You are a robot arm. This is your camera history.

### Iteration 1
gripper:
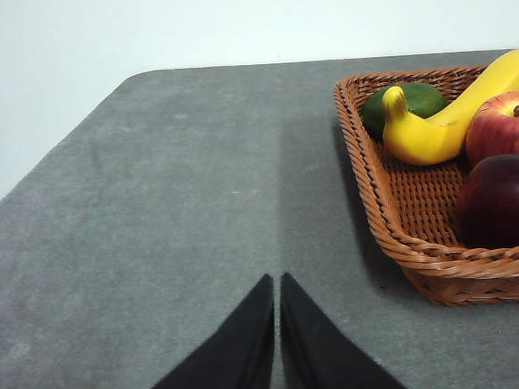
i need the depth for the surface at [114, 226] 13.7 inches, roughly.
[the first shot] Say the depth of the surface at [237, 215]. Depth: 13.6 inches.

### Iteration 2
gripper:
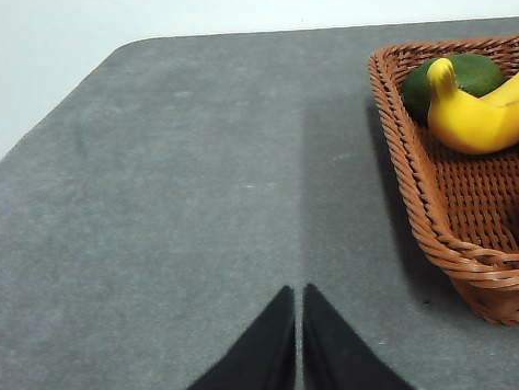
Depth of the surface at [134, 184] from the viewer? Approximately 15.5 inches.
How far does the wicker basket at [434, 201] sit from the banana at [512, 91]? Just about 6.3 inches.
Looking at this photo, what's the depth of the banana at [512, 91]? Its depth is about 13.4 inches.
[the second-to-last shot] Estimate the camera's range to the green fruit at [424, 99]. Maybe 14.8 inches.
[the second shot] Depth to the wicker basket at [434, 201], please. It's roughly 9.4 inches from the lens.
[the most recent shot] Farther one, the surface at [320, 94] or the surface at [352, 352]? My answer is the surface at [320, 94].
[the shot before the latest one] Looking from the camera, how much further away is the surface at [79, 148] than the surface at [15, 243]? That's about 5.4 inches.
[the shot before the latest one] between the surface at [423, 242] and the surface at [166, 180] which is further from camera The surface at [166, 180] is deeper.
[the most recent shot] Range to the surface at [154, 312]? Roughly 11.1 inches from the viewpoint.
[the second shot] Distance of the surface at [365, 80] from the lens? Depth: 20.7 inches.
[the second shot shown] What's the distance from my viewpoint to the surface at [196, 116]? The depth is 19.3 inches.
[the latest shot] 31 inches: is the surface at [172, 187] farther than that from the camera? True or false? False.
